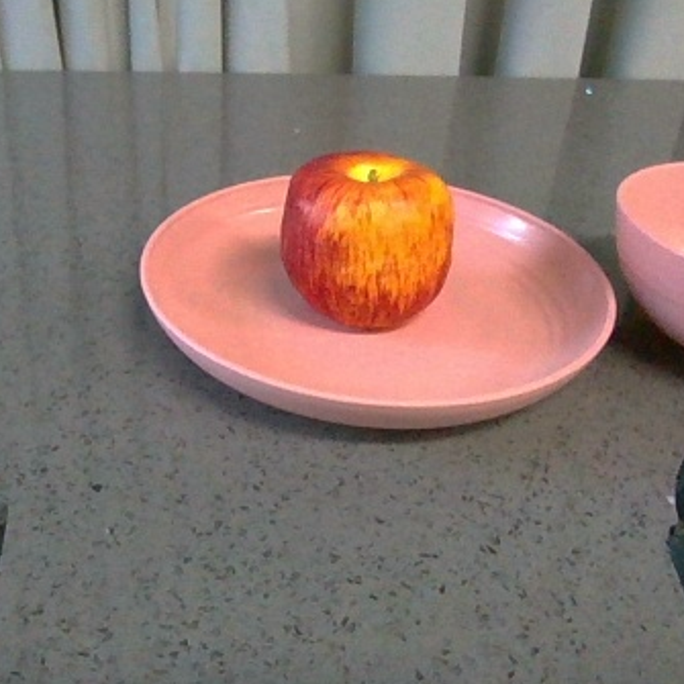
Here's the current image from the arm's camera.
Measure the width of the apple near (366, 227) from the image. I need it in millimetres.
67mm

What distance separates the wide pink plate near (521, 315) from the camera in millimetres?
349mm

